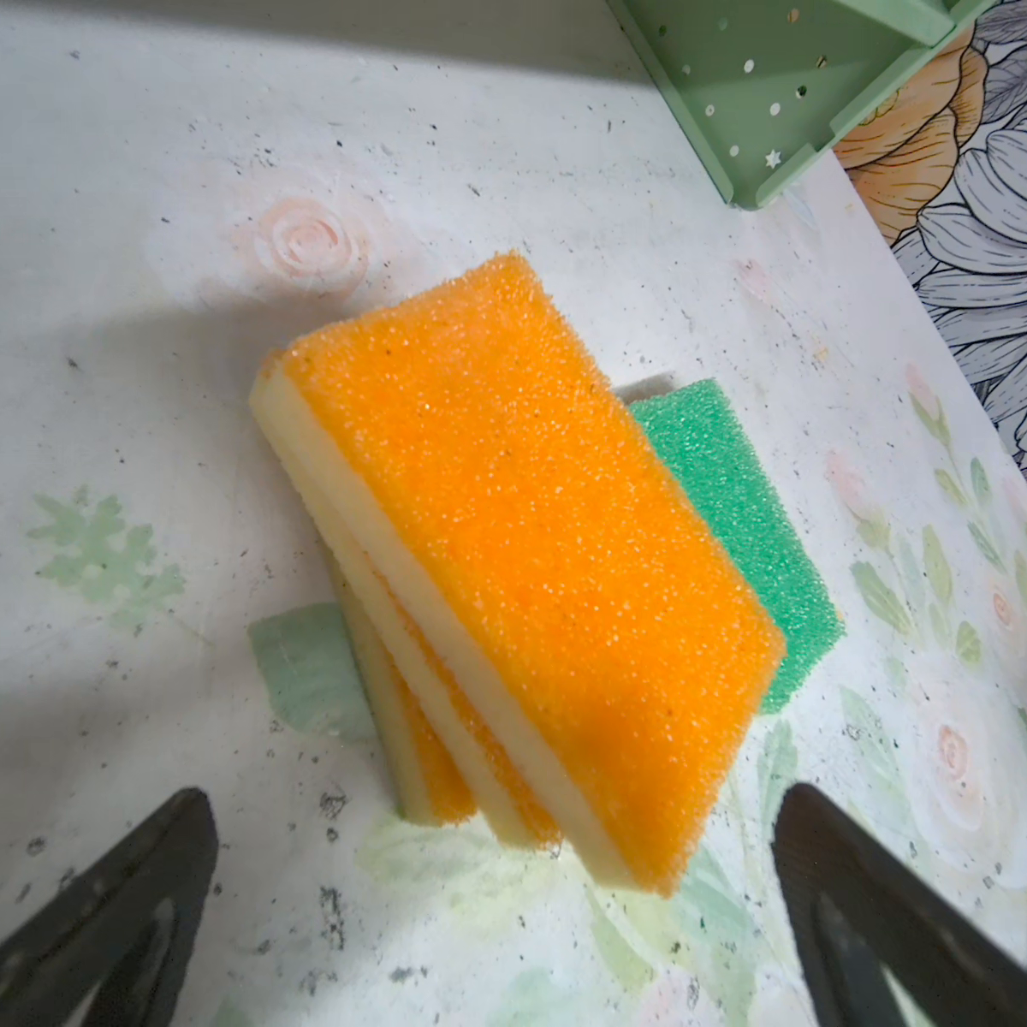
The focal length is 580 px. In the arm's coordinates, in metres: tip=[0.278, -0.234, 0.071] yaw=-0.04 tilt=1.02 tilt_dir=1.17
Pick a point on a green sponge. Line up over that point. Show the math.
Green sponge: at (693, 430)
Spot straight below the gripper: (368, 821)
Error right in the image ≈ 0.118 m
Error up in the image ≈ 0.130 m
Image right, in the arm's axes = (cos(yaw), sin(yaw)) = (cos(-0.04), sin(-0.04)) = (0.999, -0.040)
Image up, in the arm's axes = (-sin(yaw), cos(yaw)) = (0.040, 0.999)
Move = error right × image right + error up × image up = 0.118 × (0.999, -0.040) + 0.130 × (0.040, 0.999) = (0.123, 0.125) m
Goal = tip + move = (0.278, -0.234) + (0.123, 0.125) = (0.401, -0.109) m
Distance to move = √(0.123² + 0.125²) = 0.175 m
Lined up already (within 0.02 m)? 0.175 ≥ 0.02, so no
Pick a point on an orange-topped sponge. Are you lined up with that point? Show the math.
Orange-topped sponge: at (448, 415)
Spot straight below the gripper: (368, 821)
Error right in the image ≈ -0.013 m, ignoring height (the point only appears right of the landing spot because of the viewpoint)
Error up in the image ≈ 0.069 m
Image right, in the arm's axes = (cos(yaw), sin(yaw)) = (cos(-0.04), sin(-0.04)) = (0.999, -0.040)
Image up, in the arm's axes = (-sin(yaw), cos(yaw)) = (0.040, 0.999)
Move = error right × image right + error up × image up = -0.013 × (0.999, -0.040) + 0.069 × (0.040, 0.999) = (-0.010, 0.069) m
Goal = tip + move = (0.278, -0.234) + (-0.010, 0.069) = (0.268, -0.165) m
Distance to move = √((-0.010)² + 0.069²) = 0.070 m
Lined up (within 0.02 m)? 0.070 ≥ 0.02, so no
